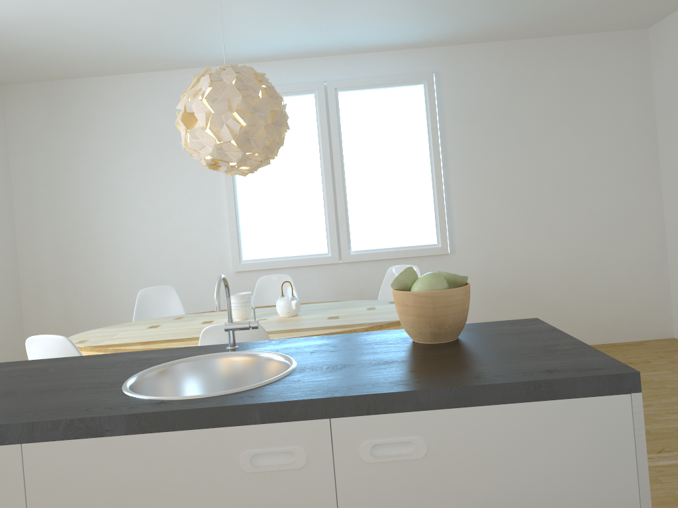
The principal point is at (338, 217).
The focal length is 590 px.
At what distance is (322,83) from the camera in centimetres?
507

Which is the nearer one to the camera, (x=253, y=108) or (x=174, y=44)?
(x=253, y=108)

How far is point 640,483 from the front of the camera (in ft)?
3.68

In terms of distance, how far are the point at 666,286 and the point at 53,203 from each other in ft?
17.7

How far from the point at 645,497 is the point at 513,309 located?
410 cm

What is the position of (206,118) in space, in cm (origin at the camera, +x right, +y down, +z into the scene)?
(-70, -53, 312)

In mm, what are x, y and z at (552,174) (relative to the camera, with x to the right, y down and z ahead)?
(1858, -373, 5100)

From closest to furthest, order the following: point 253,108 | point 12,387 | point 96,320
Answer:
point 12,387 < point 253,108 < point 96,320

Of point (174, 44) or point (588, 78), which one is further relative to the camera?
point (588, 78)

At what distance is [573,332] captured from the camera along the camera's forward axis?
5.10m

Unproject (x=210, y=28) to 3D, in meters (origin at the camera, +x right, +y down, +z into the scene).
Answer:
(-0.91, -1.33, 4.15)

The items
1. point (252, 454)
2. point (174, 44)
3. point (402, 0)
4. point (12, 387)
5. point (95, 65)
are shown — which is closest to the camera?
point (252, 454)

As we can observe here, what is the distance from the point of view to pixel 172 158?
5.13 metres

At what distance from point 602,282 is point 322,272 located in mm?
2443

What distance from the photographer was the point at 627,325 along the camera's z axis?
201 inches

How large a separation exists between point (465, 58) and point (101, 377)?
440 cm

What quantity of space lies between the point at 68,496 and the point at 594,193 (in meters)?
4.88

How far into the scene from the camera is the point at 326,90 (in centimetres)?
512

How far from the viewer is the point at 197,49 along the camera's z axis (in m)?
4.61

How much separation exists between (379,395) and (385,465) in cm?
14

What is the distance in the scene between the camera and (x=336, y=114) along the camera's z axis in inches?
200

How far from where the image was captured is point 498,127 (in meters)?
5.10

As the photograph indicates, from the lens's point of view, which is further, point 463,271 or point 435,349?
point 463,271
